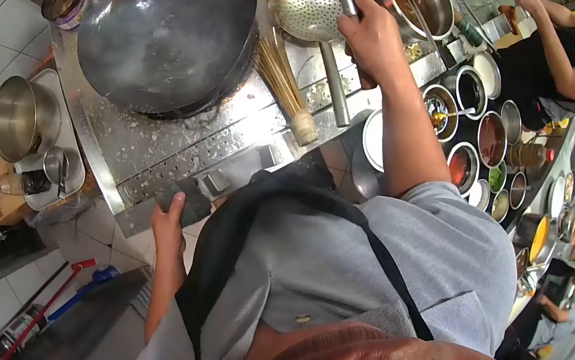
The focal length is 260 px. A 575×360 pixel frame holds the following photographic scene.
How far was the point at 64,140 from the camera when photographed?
1.966 feet

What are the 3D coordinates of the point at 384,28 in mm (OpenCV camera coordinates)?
(130, -181, 274)

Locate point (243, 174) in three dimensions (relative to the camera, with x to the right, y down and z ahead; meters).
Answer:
(-0.107, -0.014, 0.637)

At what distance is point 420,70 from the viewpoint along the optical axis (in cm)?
71.4

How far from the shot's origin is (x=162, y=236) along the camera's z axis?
1.464 ft

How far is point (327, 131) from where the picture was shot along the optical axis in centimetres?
67.2

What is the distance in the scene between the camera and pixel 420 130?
319 millimetres

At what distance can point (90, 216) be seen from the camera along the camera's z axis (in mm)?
1219

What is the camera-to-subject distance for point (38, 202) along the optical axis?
0.59m

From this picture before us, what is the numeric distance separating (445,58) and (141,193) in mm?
1041

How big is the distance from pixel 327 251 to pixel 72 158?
807 millimetres

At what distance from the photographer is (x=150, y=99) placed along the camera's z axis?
0.48 meters

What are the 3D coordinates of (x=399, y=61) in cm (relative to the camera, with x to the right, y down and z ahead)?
(15.0, -14.3, 29.1)

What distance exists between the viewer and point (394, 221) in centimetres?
24.2
